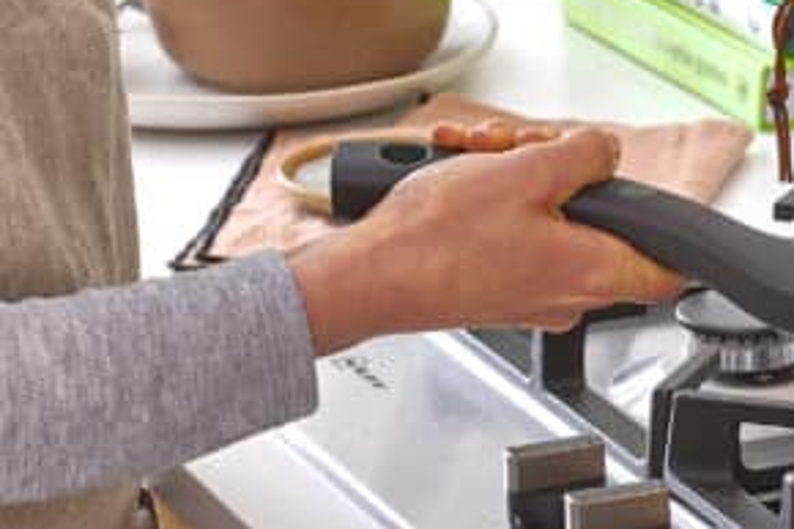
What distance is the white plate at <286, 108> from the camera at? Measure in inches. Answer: Around 87.1 inches
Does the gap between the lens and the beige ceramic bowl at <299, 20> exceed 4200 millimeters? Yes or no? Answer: No
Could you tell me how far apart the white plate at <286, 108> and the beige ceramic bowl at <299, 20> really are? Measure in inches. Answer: Around 1.7 inches
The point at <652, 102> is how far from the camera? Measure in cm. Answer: Around 227.2 centimeters
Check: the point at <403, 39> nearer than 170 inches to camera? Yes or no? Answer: Yes
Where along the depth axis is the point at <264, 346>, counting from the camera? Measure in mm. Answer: Around 1642 millimeters
